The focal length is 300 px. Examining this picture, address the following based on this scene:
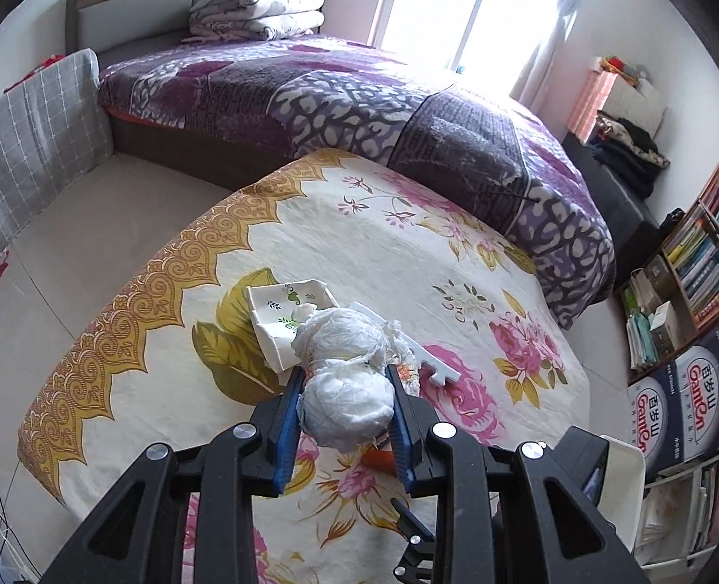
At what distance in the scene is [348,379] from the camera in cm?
9.6

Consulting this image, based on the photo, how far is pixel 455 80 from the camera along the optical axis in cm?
107.5

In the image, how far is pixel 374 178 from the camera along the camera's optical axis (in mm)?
484

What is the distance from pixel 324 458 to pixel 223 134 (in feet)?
2.347

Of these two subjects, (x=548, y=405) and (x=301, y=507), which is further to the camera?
(x=548, y=405)

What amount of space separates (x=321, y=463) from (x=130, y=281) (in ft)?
0.946

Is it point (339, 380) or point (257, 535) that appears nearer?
point (339, 380)

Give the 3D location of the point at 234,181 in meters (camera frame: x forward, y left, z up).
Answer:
(0.715, 0.336, 0.305)

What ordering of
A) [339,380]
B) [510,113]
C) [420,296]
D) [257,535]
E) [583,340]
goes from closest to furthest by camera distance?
[339,380]
[257,535]
[420,296]
[583,340]
[510,113]

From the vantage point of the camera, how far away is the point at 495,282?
397 millimetres

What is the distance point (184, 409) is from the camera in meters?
0.215

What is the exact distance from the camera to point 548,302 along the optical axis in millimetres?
557

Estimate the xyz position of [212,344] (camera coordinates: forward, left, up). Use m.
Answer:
(0.258, 0.142, -0.050)

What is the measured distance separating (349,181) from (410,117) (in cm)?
20.7

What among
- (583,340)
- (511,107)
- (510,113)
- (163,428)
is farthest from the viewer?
(511,107)

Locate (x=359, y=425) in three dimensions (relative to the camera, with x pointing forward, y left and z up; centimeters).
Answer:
(8.5, 0.0, -4.1)

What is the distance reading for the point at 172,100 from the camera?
563mm

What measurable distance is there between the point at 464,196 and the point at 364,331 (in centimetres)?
48.5

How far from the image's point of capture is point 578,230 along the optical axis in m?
0.473

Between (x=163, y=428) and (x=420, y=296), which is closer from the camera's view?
(x=163, y=428)

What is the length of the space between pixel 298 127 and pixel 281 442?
0.617m

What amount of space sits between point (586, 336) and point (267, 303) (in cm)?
104.3

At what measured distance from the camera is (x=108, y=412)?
7.29 inches
